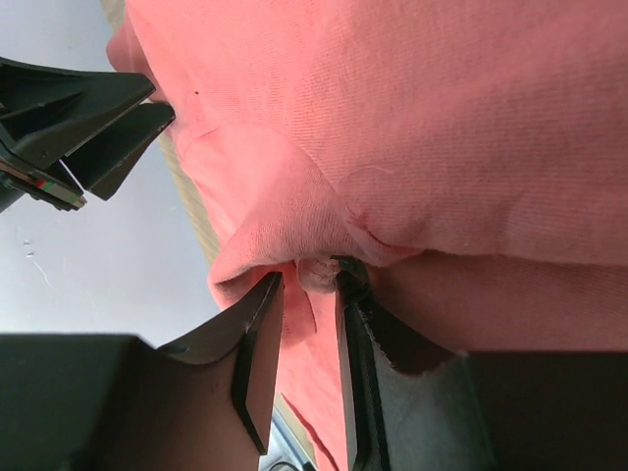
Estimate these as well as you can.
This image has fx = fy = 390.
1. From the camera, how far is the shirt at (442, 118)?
approximately 66mm
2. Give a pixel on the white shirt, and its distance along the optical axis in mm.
I don't see the white shirt anywhere in the frame.
